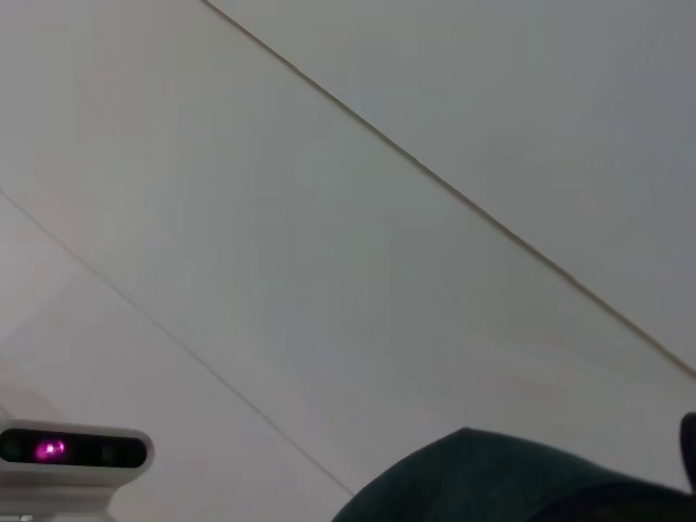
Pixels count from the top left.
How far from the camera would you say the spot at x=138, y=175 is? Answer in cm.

Approximately 55.3 cm

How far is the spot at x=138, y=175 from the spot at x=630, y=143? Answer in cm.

Approximately 39.3 cm

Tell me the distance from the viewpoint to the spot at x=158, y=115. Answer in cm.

Approximately 50.3 cm

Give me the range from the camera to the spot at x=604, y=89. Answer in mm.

Approximately 309 mm

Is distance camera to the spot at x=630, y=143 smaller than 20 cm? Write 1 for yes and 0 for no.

0

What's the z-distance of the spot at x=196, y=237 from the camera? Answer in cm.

Approximately 55.2 cm

